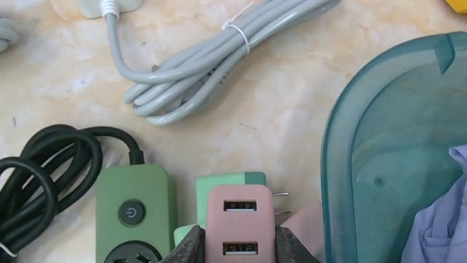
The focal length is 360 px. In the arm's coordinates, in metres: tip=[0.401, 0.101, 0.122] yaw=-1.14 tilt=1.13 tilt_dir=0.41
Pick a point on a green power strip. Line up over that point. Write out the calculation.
Green power strip: pixel (137, 213)
Spot straight below the gripper: (245, 232)
Offset right in the image ≈ -0.064 m
Offset up in the image ≈ 0.021 m
Image right, in the arm's axes = (cos(yaw), sin(yaw)) = (cos(-1.14), sin(-1.14)) = (0.418, -0.909)
Image up, in the arm's axes = (-sin(yaw), cos(yaw)) = (0.909, 0.418)
Move = offset right × image right + offset up × image up = -0.064 × (0.418, -0.909) + 0.021 × (0.909, 0.418) = (-0.008, 0.067) m
New position = tip + move = (0.401, 0.101) + (-0.008, 0.067) = (0.393, 0.168) m
Length of the move = √((-0.008)² + 0.067²) = 0.067 m
Lined up to begin with (within 0.02 m)? 0.067 ≥ 0.02, so no
